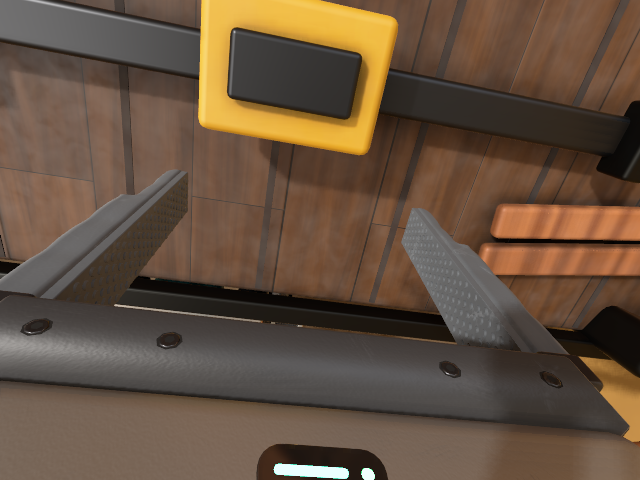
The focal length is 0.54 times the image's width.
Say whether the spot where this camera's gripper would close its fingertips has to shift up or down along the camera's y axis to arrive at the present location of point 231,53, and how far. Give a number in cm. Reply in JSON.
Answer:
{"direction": "up", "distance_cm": 14.7}

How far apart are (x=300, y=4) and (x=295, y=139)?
0.117 m

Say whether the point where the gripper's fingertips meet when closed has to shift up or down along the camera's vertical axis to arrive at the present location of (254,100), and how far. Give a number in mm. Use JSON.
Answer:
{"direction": "up", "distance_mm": 113}

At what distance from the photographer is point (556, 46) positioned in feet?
1.407

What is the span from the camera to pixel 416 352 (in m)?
0.079

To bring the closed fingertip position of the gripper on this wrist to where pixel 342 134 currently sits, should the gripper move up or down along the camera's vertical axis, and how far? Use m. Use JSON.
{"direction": "up", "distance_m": 0.090}

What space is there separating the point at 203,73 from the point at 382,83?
17.1 cm

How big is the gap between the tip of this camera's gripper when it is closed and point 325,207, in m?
0.305

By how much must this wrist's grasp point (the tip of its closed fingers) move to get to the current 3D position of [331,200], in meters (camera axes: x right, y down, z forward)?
(0.027, -0.039, 0.298)

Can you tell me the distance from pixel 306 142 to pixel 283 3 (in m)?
0.122

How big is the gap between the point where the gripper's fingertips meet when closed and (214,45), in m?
0.213

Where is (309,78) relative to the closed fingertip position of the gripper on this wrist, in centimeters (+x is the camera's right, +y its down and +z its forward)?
(0.1, -13.0, 11.6)

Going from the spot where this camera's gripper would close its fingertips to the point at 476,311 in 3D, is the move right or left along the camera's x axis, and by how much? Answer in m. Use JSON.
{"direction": "right", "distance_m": 0.068}

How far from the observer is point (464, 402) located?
0.069 metres

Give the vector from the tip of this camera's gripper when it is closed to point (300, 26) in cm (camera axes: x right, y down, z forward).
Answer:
(-0.7, -17.4, 11.0)

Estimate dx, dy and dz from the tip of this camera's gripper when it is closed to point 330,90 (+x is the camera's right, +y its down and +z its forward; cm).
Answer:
(2.1, -12.1, 12.2)

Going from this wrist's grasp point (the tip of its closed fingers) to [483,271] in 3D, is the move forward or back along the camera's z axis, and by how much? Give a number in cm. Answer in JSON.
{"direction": "back", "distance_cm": 6.0}

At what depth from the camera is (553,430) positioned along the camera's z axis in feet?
0.218

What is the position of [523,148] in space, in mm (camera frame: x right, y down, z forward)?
(279, -126, 484)

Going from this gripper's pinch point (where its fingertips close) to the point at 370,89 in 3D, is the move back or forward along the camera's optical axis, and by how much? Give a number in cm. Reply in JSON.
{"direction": "forward", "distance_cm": 13.6}
